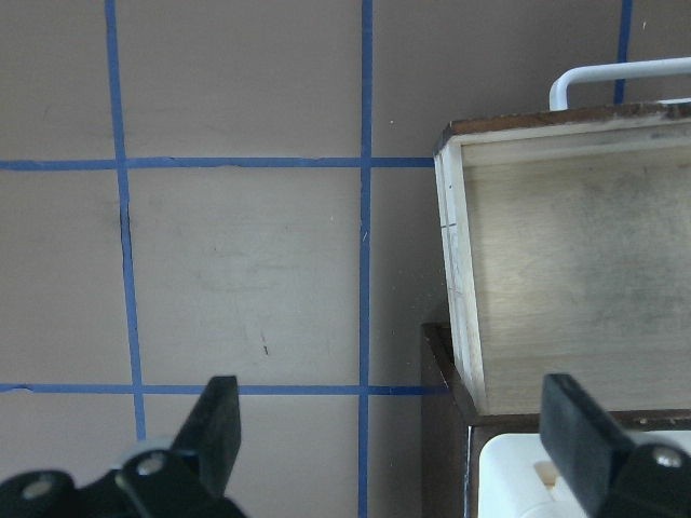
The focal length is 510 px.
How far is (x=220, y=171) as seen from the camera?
1.625 ft

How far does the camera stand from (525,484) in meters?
0.266

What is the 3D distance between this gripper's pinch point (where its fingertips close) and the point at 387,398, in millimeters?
390

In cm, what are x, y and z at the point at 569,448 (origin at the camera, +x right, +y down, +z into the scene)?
(5.3, 4.7, 12.4)

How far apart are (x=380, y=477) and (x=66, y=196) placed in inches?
17.19

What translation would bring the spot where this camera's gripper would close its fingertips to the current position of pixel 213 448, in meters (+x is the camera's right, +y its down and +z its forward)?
(-0.045, 0.006, -0.041)

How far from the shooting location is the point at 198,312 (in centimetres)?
51.9

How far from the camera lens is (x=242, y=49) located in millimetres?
476

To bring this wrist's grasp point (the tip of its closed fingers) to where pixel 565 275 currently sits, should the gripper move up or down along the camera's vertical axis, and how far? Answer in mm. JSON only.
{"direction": "up", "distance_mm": 25}

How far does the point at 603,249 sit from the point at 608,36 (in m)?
0.223

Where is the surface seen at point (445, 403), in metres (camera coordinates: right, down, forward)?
(0.069, 0.111, 0.385)

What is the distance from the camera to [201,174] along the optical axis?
0.496 meters

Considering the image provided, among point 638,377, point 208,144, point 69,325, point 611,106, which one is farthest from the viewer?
point 69,325

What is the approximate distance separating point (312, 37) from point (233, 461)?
16.80 inches

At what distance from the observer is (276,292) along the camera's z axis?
0.515 metres

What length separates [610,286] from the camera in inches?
15.36

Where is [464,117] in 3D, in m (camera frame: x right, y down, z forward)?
(0.106, -0.135, 0.485)

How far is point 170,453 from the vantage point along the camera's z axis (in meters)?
0.105

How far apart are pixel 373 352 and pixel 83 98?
0.379 m

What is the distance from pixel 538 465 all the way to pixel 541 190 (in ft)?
0.679

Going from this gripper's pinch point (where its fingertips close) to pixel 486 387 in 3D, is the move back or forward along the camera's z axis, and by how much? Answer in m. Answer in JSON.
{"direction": "forward", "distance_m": 0.233}

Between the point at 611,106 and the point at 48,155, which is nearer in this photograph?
the point at 611,106

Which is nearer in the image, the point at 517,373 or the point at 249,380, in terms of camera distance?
the point at 517,373

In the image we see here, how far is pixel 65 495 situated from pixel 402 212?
42.9cm

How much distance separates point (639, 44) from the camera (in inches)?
18.63

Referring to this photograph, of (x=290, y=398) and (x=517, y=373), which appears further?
(x=290, y=398)

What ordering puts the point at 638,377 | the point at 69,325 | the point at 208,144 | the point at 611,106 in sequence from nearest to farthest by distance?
the point at 611,106 → the point at 638,377 → the point at 208,144 → the point at 69,325
